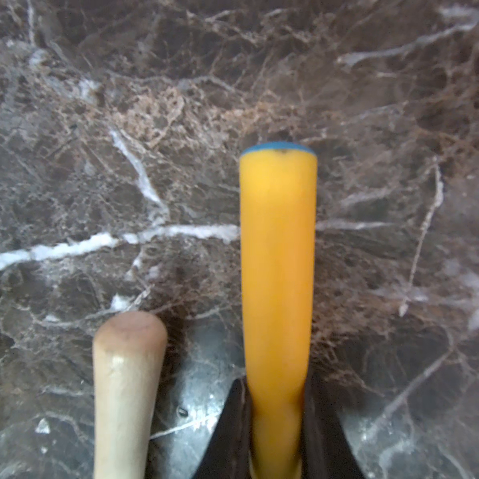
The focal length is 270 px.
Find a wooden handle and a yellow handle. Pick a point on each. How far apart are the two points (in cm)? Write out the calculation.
Wooden handle: at (132, 338), depth ≈ 8.3 cm
Yellow handle: at (278, 172), depth ≈ 7.4 cm
Difference across the image ≈ 6.4 cm
Depth difference = 8.3 - 7.4 = 0.9 cm
Distance = √(difference across the image² + depth difference²) = √(6.4² + 0.9²) = 6.5 cm
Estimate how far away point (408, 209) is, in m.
0.098
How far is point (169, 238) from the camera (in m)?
0.107
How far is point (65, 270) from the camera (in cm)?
11.2
